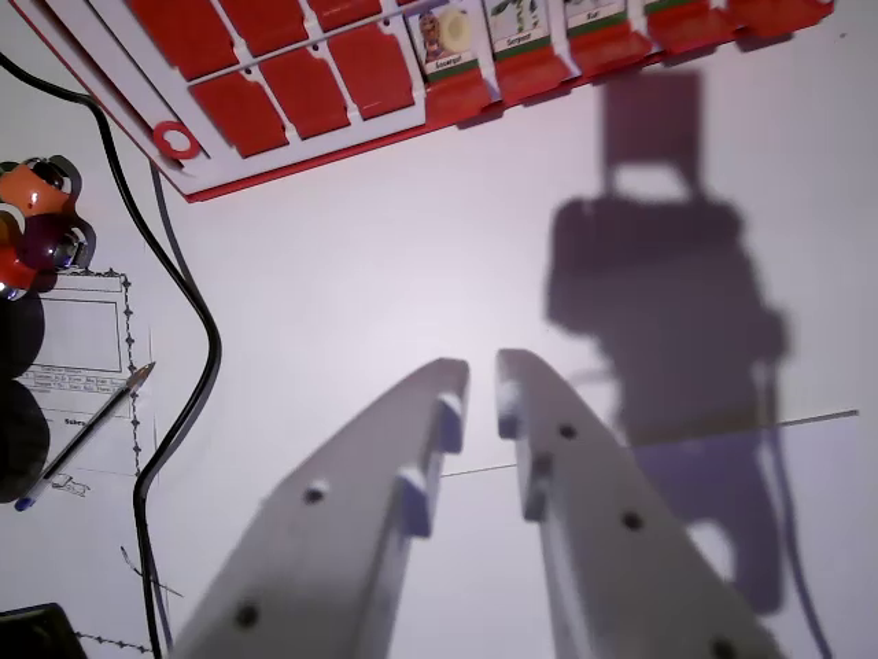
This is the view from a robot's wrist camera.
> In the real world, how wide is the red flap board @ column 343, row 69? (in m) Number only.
0.027
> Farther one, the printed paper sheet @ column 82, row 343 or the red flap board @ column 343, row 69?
printed paper sheet
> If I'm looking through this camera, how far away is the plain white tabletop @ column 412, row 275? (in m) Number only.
0.243
